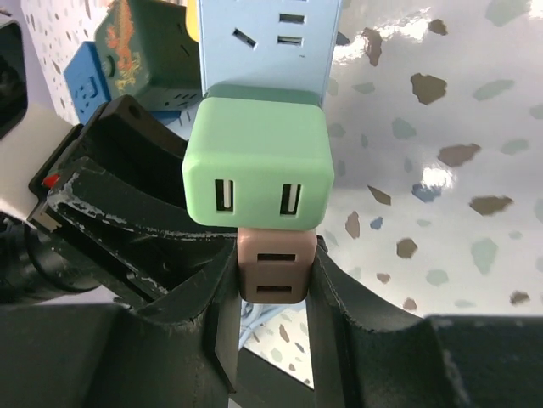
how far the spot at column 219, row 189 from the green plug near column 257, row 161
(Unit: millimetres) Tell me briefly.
Roughly 14 mm.
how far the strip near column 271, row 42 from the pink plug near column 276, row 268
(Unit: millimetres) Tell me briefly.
Roughly 71 mm.
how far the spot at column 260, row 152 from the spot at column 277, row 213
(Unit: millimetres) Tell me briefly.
Roughly 19 mm.
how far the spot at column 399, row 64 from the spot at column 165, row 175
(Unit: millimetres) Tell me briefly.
Roughly 140 mm.
